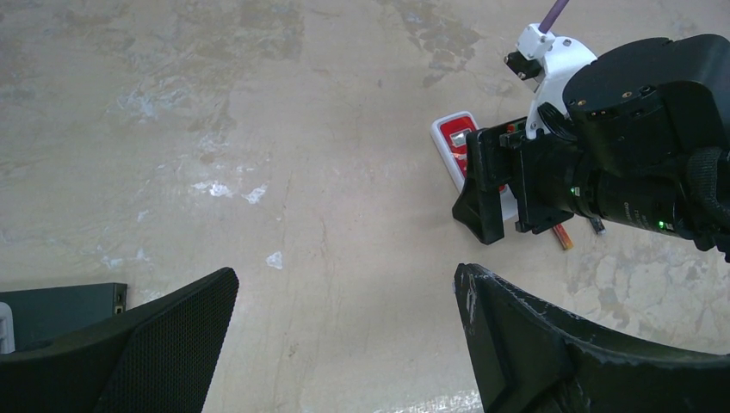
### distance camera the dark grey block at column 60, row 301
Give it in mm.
Around 301 millimeters.

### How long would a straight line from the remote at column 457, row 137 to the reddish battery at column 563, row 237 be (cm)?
Around 16.6 centimeters.

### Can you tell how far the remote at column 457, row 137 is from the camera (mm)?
Around 415 millimeters.

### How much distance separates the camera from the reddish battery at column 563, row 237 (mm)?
Around 419 millimeters.

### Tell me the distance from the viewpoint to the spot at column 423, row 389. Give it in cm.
Around 36.0 centimeters.

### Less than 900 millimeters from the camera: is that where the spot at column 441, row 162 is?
Yes.

